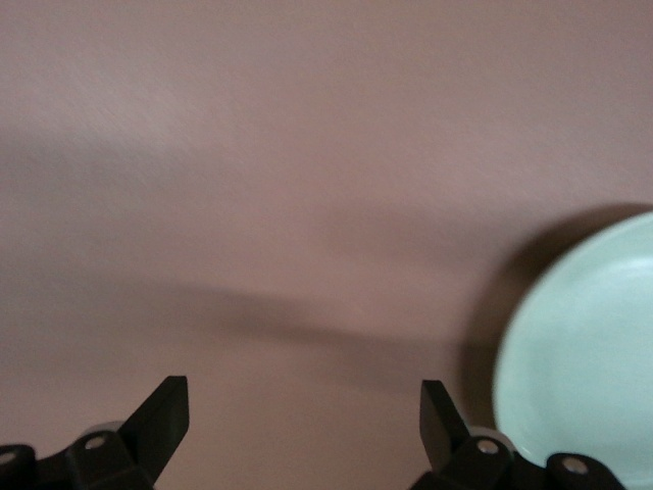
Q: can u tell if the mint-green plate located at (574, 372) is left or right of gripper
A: Right for the mint-green plate.
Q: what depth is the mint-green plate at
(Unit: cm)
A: Roughly 23.4 cm.
